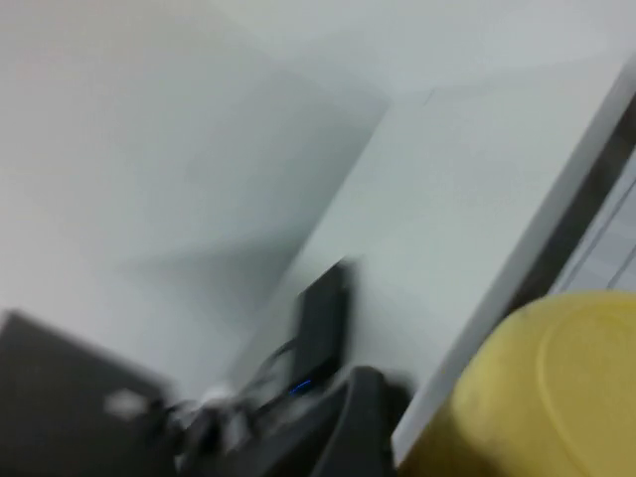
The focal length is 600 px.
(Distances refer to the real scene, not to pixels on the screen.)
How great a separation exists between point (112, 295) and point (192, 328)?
167 millimetres

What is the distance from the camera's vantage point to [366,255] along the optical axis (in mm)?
889

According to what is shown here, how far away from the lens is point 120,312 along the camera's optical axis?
1.14 m

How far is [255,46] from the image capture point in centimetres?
106.7

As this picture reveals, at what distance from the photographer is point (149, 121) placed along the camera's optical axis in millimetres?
1056

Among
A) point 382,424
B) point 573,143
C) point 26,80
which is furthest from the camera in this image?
point 26,80

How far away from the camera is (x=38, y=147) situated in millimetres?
1014

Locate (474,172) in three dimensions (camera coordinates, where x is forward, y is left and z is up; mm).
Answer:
(741, -203, 90)

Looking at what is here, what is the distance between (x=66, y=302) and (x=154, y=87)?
421 mm

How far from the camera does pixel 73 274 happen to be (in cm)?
109.5

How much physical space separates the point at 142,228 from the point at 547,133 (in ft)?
2.39

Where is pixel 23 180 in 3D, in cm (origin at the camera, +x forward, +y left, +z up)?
(102.2, 48.3, 11.0)

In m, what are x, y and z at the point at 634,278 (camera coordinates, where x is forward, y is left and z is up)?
(0.478, -0.256, -0.026)

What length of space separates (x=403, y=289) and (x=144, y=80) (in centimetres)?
59.4

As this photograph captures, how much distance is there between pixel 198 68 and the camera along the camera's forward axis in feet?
3.45

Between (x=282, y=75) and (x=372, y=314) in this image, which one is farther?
(x=282, y=75)

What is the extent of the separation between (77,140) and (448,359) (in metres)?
0.74

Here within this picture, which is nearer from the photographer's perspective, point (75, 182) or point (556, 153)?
point (556, 153)

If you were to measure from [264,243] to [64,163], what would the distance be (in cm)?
39.3

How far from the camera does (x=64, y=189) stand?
104.7 cm

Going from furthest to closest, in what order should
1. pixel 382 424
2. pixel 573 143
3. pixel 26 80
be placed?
1. pixel 26 80
2. pixel 573 143
3. pixel 382 424

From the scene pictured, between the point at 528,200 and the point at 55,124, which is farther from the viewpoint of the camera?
the point at 55,124

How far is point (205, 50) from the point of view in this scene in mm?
1045
